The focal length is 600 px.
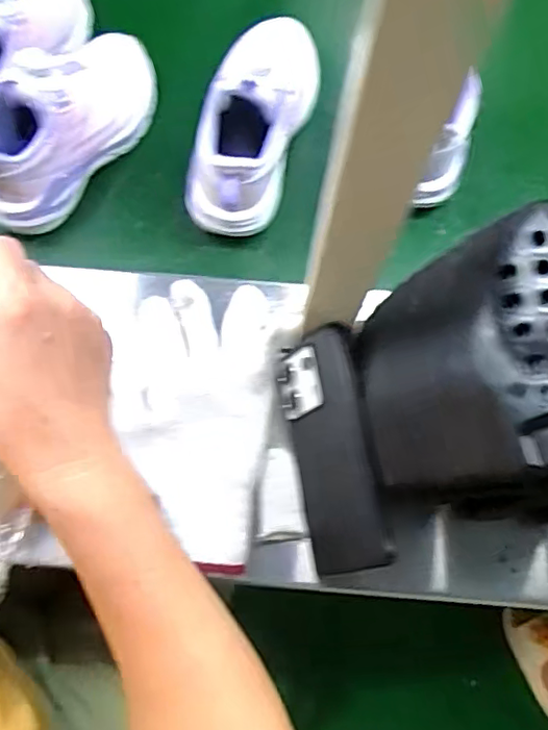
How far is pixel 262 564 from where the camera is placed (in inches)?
16.88

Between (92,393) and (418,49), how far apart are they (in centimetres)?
24.7

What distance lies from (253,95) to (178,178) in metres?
0.121

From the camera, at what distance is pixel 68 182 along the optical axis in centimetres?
50.7

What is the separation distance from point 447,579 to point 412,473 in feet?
0.438

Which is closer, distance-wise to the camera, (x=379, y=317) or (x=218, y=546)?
(x=218, y=546)

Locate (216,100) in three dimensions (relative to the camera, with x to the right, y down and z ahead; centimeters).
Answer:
(-4.5, -20.6, 46.9)

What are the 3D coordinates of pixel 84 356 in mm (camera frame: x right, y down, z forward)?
(-91, -4, 288)

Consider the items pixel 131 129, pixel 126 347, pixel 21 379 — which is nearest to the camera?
pixel 21 379

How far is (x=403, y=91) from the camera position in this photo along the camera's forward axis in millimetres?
361

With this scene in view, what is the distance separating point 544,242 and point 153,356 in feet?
0.953

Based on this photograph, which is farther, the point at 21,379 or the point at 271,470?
the point at 271,470

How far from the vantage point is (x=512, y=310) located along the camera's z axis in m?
0.301

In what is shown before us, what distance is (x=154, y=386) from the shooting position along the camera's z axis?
1.504ft

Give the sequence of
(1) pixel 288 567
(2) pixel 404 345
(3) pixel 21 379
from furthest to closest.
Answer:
(1) pixel 288 567
(2) pixel 404 345
(3) pixel 21 379

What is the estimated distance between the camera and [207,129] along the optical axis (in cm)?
48.6

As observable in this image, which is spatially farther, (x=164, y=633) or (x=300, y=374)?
(x=300, y=374)

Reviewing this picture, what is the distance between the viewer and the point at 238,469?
0.426 metres

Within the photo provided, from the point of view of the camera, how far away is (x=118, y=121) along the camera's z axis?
0.524 m

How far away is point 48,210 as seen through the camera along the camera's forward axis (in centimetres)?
50.9

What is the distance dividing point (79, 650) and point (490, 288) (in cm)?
49.5

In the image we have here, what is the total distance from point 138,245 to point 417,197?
0.249 metres

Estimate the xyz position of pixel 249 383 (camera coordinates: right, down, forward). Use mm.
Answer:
(-18, 14, 448)
